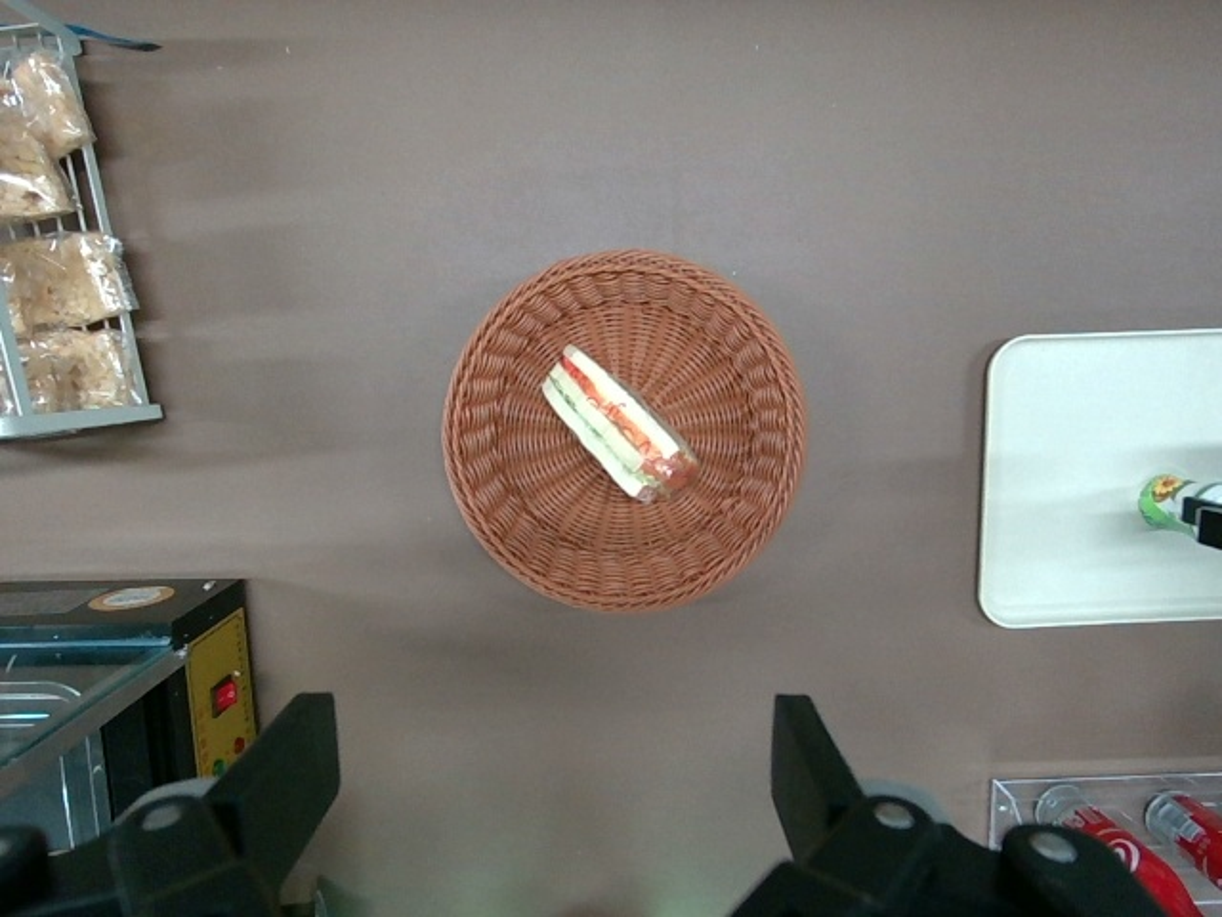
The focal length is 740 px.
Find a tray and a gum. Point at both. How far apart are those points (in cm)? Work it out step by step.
Tray: at (1079, 480), depth ~ 63.3 cm
Gum: at (1163, 501), depth ~ 60.4 cm
Difference across the image ~ 5.4 cm
Depth difference = 63.3 - 60.4 = 2.9 cm
Straight-line distance = sqrt(difference across the image**2 + depth difference**2) = sqrt(5.4**2 + 2.9**2) = 6.1 cm
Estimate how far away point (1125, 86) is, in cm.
58.4
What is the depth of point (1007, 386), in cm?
61.6
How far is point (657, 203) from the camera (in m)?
0.596
